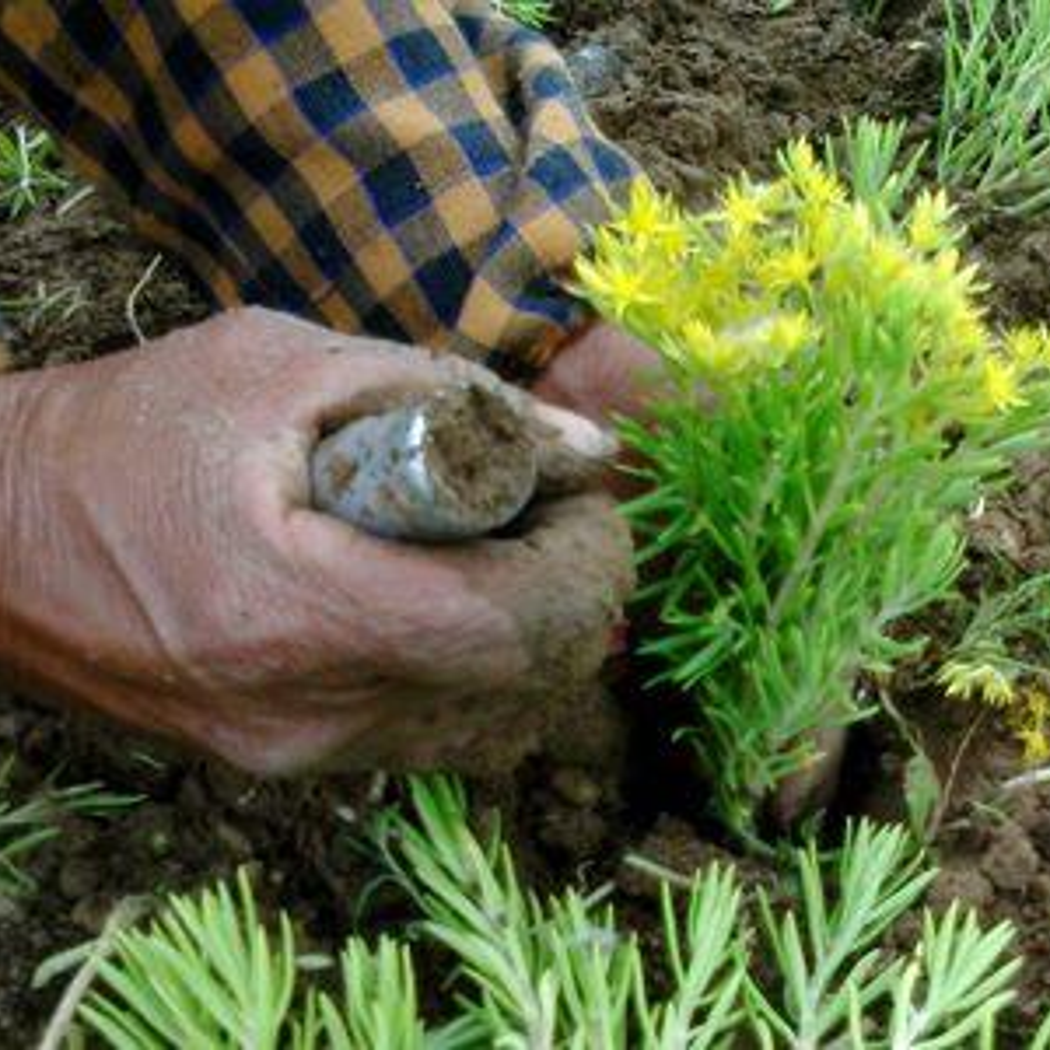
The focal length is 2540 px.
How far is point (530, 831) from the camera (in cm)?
49.5
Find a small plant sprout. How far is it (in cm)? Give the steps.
Location: (810, 446)
Endpoints: (747, 831), (859, 152)
Apparent span = sqrt((859 - 747)^2 + (831 - 152)^2) = 688 px
Actual span: about 12.1 cm
Distance = focal length * actual span / apparent span = 2540 * 12.1 / 688 = 44.7 cm
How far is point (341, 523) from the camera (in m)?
0.42
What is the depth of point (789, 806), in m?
0.51
